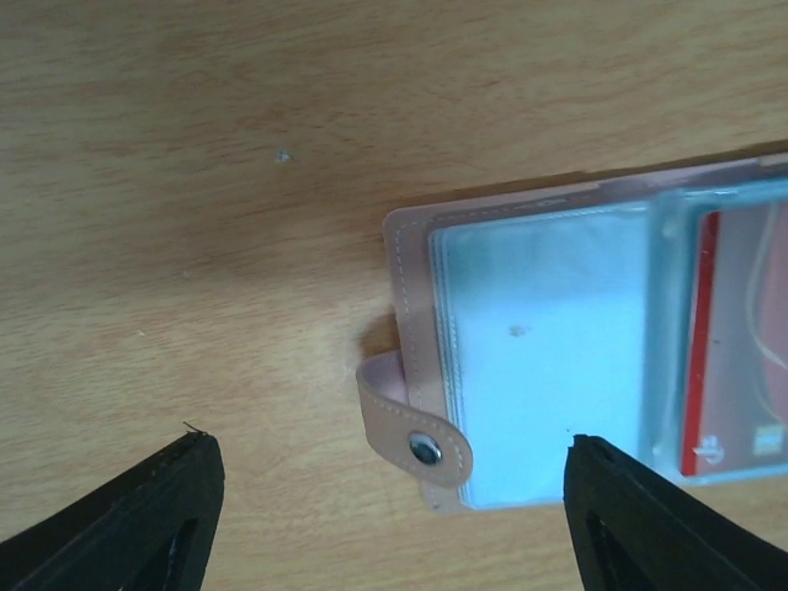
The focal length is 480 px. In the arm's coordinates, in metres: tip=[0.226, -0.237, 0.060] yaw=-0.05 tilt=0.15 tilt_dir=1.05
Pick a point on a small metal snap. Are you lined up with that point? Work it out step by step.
Small metal snap: pixel (425, 448)
Where the gripper would land: (386, 390)
Gap right in the picture ≈ 0.010 m
Gap up in the picture ≈ -0.011 m
Picture right, in the arm's axes = (cos(yaw), sin(yaw)) = (cos(-0.05), sin(-0.05)) = (0.999, -0.050)
Picture up, in the arm's axes = (-sin(yaw), cos(yaw)) = (0.050, 0.999)
Move = gap right × picture right + gap up × picture up = 0.010 × (0.999, -0.050) + (-0.011) × (0.050, 0.999) = (0.009, -0.011) m
New position = tip + move = (0.226, -0.237) + (0.009, -0.011) = (0.235, -0.248) m
Distance to move = √(0.009² + (-0.011)²) = 0.014 m
Lined up (within 0.02 m)? 0.014 < 0.02, so yes
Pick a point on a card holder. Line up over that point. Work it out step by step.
Card holder: pixel (554, 307)
Where the gripper would land: (386, 390)
Gap right in the picture ≈ 0.050 m
Gap up in the picture ≈ 0.015 m
Picture right, in the arm's axes = (cos(yaw), sin(yaw)) = (cos(-0.05), sin(-0.05)) = (0.999, -0.050)
Picture up, in the arm's axes = (-sin(yaw), cos(yaw)) = (0.050, 0.999)
Move = gap right × picture right + gap up × picture up = 0.050 × (0.999, -0.050) + 0.015 × (0.050, 0.999) = (0.051, 0.012) m
New position = tip + move = (0.226, -0.237) + (0.051, 0.012) = (0.277, -0.225) m
Distance to move = √(0.051² + 0.012²) = 0.052 m
Lined up to begin with (within 0.02 m)? 0.052 ≥ 0.02, so no
